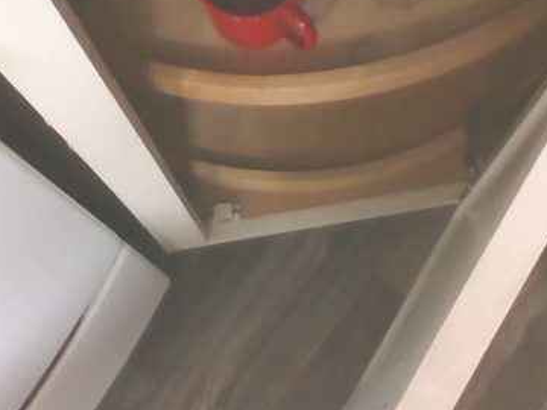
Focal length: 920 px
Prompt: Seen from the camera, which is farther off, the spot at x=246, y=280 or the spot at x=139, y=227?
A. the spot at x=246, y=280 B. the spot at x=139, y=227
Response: A. the spot at x=246, y=280

